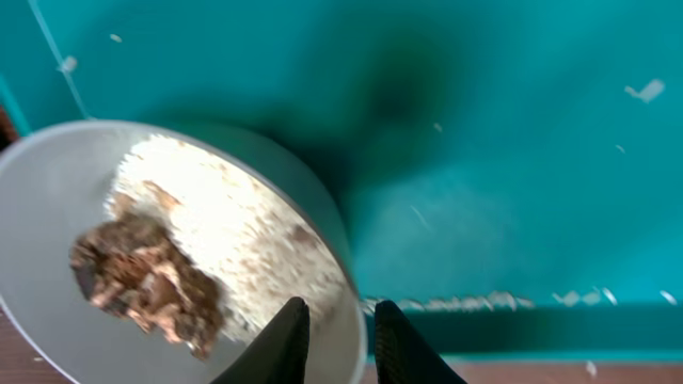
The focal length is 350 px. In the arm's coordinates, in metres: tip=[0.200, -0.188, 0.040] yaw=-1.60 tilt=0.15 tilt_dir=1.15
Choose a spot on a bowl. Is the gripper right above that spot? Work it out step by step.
Bowl: pixel (67, 337)
Where the gripper would land: (356, 233)
Gap right in the image ≈ -0.094 m
Gap up in the image ≈ -0.025 m
Image right, in the arm's axes = (cos(yaw), sin(yaw)) = (cos(-1.60), sin(-1.60)) = (-0.029, -1.000)
Image up, in the arm's axes = (-sin(yaw), cos(yaw)) = (1.000, -0.029)
Move = gap right · image right + gap up · image up = -0.094 · (-0.029, -1.000) + (-0.025) · (1.000, -0.029) = (-0.022, 0.095) m
Goal = tip + move = (0.200, -0.188) + (-0.022, 0.095) = (0.178, -0.093) m
Distance to move = √((-0.022)² + 0.095²) = 0.098 m
Lined up (within 0.02 m)? 0.098 ≥ 0.02, so no
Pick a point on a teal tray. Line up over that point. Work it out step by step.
Teal tray: pixel (477, 116)
Where the gripper would land: (356, 233)
Gap right in the image ≈ 0.039 m
Gap up in the image ≈ 0.047 m
Image right, in the arm's axes = (cos(yaw), sin(yaw)) = (cos(-1.60), sin(-1.60)) = (-0.029, -1.000)
Image up, in the arm's axes = (-sin(yaw), cos(yaw)) = (1.000, -0.029)
Move = gap right · image right + gap up · image up = 0.039 · (-0.029, -1.000) + 0.047 · (1.000, -0.029) = (0.046, -0.040) m
Goal = tip + move = (0.200, -0.188) + (0.046, -0.040) = (0.246, -0.228) m
Distance to move = √(0.046² + (-0.040)²) = 0.061 m
Lined up before the move (within 0.02 m)? 0.061 ≥ 0.02, so no
